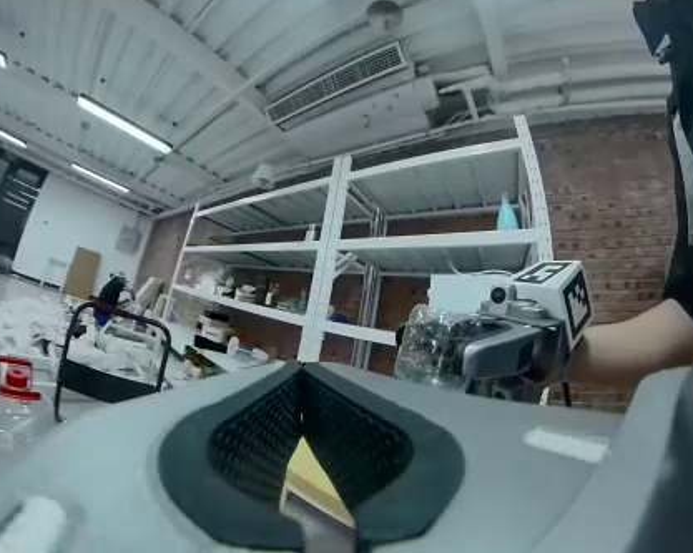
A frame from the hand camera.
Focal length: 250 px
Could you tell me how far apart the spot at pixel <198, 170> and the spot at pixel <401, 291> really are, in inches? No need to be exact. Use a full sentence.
The spot at pixel <198, 170> and the spot at pixel <401, 291> sit about 136 in from each other.
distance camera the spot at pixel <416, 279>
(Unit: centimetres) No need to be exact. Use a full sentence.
From the lens, the spot at pixel <416, 279> is about 170 cm away.
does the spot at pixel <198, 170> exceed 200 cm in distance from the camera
yes
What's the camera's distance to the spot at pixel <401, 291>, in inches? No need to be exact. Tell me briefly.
The depth of the spot at pixel <401, 291> is 68 in.
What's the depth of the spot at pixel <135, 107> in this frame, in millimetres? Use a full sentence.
In camera coordinates, the spot at pixel <135, 107> has a depth of 1818 mm.
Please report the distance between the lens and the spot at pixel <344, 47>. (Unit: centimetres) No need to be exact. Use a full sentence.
The distance between the lens and the spot at pixel <344, 47> is 137 cm.
